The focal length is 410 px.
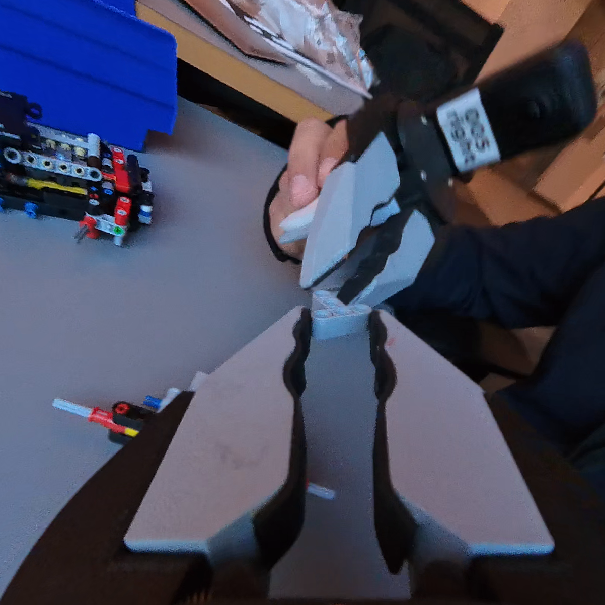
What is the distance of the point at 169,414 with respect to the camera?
0.09m

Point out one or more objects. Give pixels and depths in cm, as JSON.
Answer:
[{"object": "grey desk", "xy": [15, 338], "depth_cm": 21.2}, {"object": "large blue plastic bin", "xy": [15, 24], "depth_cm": 31.0}]

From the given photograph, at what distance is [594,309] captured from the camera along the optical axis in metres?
0.31

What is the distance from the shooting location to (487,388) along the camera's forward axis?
706 millimetres

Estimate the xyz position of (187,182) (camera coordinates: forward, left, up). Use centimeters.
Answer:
(40.1, 10.1, 10.5)

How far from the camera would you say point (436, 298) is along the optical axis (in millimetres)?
438

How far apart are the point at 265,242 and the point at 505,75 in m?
0.23

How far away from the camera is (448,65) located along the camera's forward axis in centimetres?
107.7

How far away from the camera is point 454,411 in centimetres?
8.4

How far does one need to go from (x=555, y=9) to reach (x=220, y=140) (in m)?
6.01

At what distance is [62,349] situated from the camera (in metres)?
0.22

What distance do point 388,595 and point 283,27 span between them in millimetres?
787

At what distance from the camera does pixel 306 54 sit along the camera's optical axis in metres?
0.73

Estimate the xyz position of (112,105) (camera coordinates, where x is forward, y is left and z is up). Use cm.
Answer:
(36.3, 14.7, 15.2)
